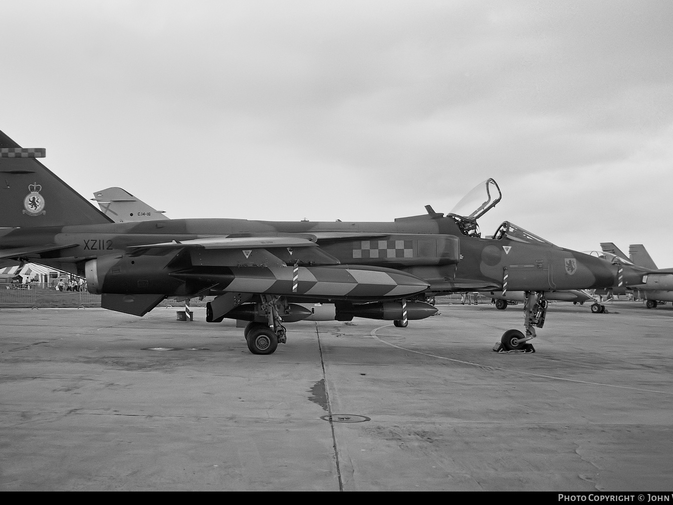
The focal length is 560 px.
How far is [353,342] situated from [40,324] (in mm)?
10402

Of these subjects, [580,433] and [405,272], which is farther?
[405,272]

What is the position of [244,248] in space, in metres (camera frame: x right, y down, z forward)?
(-1.70, -0.08, 10.26)

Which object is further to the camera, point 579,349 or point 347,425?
point 579,349

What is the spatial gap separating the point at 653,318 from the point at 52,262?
24.3m

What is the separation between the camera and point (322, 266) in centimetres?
1101

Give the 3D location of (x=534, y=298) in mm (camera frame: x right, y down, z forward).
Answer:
(4133, 966, 11780)

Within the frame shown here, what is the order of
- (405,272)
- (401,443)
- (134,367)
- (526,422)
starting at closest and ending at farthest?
(401,443), (526,422), (134,367), (405,272)

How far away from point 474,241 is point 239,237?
5049 millimetres

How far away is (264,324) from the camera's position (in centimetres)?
1136

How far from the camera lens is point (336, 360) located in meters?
10.4

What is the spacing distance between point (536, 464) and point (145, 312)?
8.58 meters

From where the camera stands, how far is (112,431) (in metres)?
5.05

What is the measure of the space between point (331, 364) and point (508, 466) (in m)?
5.66

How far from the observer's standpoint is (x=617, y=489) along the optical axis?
3.88 m

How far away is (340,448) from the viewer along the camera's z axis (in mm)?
4711

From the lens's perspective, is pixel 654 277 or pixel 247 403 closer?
pixel 247 403

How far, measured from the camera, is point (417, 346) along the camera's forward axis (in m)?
13.1

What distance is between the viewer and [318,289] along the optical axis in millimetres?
10463

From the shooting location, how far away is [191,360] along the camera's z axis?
10.1m

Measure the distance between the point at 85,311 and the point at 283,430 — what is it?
23.4 metres

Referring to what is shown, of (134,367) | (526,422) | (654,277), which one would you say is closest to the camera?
(526,422)

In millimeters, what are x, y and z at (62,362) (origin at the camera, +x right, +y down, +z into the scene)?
(-4738, 1901, 9446)
